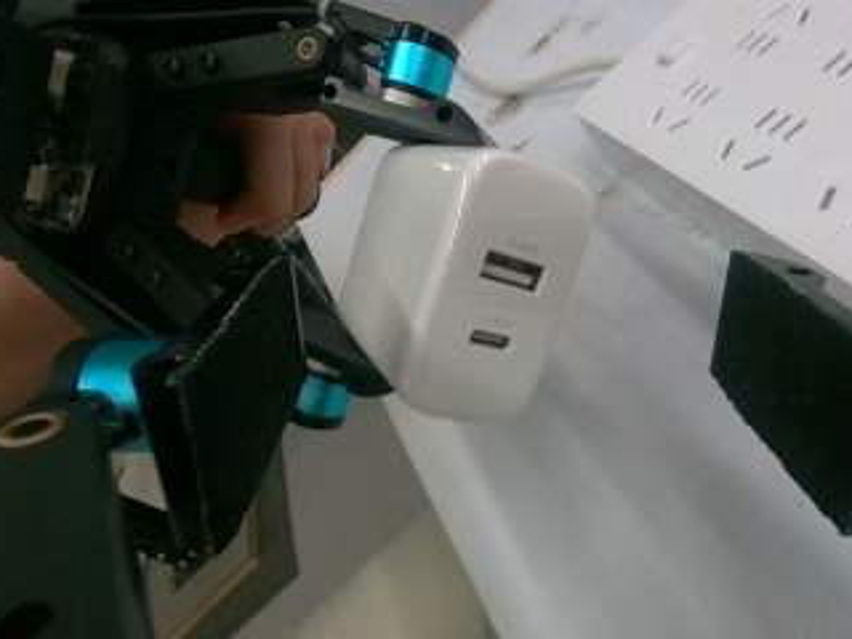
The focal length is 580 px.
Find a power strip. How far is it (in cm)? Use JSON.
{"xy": [813, 123], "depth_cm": 16.7}
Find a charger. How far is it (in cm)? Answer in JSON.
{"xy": [477, 222], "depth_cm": 9.4}
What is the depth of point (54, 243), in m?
0.144
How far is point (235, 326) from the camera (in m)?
0.082
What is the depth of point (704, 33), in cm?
22.8
